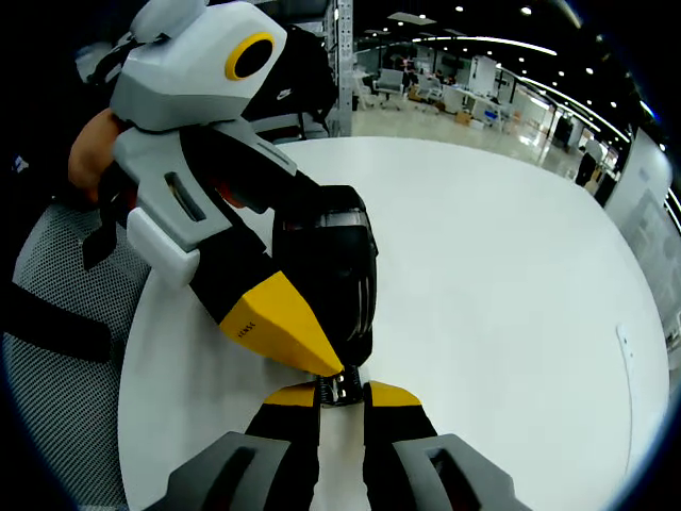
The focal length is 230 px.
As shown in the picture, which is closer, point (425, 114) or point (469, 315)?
point (469, 315)

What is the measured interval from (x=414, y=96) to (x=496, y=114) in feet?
5.485

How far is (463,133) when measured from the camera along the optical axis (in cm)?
261.5

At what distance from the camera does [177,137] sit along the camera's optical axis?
0.223 feet

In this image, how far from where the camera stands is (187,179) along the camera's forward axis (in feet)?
0.219

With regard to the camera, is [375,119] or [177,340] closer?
[177,340]

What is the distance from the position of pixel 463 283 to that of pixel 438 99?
4.772 metres

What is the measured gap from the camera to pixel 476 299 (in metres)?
0.163

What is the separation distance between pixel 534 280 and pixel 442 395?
0.534 ft

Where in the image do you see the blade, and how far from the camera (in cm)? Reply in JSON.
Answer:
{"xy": [341, 384], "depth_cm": 11.2}

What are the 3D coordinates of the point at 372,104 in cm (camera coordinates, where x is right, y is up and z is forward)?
(52.7, 299.2, 320.1)

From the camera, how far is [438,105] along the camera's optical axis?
10.360ft

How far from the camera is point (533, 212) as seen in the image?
9.84 inches

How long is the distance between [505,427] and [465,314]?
97 millimetres

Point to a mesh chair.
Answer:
[54,277]

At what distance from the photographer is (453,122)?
2.904 meters

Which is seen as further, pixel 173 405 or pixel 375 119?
pixel 375 119

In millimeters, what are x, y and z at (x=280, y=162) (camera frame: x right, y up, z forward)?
(-41, 71, 130)

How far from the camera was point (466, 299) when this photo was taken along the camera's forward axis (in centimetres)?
16.3
